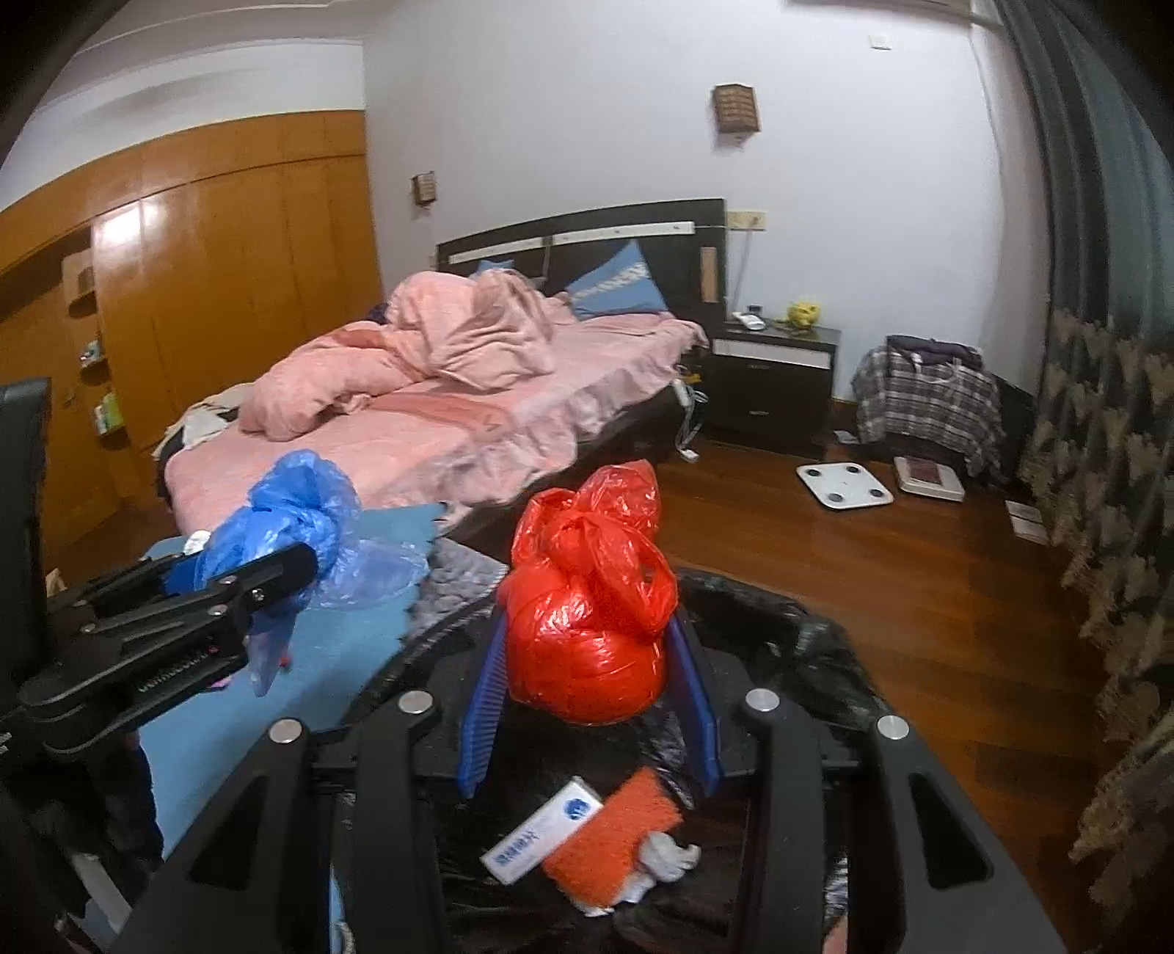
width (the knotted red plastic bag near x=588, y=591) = 4.6 centimetres.
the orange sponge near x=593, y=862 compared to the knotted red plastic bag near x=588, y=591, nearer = The knotted red plastic bag.
